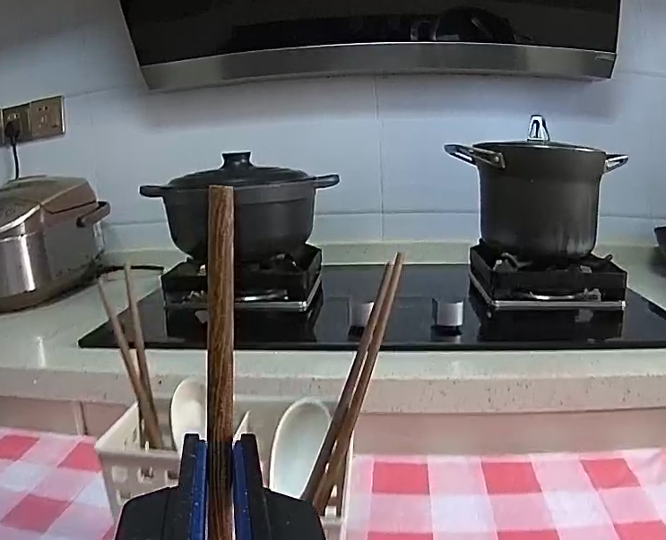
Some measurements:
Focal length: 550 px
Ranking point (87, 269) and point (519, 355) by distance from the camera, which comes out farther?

Point (87, 269).

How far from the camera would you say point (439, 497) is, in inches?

~19.0 inches.

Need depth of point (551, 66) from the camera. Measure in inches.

~36.9 inches.

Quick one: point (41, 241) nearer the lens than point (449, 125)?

Yes.

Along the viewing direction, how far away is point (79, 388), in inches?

~22.1 inches.

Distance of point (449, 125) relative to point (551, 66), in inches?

~9.6 inches.

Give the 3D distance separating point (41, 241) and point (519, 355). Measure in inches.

~29.3 inches.

